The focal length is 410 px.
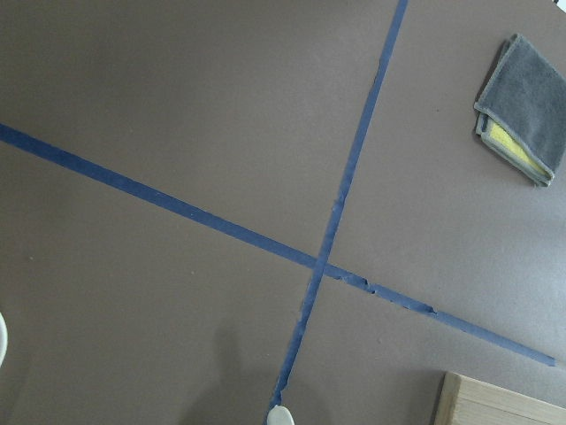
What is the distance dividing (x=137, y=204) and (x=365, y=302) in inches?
8.14

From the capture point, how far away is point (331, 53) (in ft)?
1.173

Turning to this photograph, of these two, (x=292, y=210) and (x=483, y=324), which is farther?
(x=483, y=324)

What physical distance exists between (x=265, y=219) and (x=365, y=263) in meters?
0.102

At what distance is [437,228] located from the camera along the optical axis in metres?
0.398

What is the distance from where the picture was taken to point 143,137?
29.1 centimetres

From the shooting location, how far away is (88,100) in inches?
10.94

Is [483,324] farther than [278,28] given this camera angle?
Yes

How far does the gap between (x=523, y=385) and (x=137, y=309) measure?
1.334 ft

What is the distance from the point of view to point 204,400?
0.987 ft

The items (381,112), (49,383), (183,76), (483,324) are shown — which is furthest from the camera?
(483,324)

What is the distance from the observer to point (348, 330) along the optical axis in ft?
1.157

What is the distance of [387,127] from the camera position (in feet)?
1.242

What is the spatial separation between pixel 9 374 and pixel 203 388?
0.125 meters

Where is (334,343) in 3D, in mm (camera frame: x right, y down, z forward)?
(43, 108, 347)

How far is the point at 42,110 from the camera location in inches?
10.48

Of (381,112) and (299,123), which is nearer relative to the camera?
(299,123)

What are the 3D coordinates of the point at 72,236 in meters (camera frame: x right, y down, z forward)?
(-0.138, 0.014, 0.270)

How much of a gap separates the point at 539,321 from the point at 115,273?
1.444ft

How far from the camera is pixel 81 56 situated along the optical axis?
0.277 meters

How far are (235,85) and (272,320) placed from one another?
0.613ft

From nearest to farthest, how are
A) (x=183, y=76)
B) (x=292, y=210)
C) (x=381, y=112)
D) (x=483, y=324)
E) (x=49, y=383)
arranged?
1. (x=49, y=383)
2. (x=183, y=76)
3. (x=292, y=210)
4. (x=381, y=112)
5. (x=483, y=324)

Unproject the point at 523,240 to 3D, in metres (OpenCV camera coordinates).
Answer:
(0.263, 0.028, 0.449)
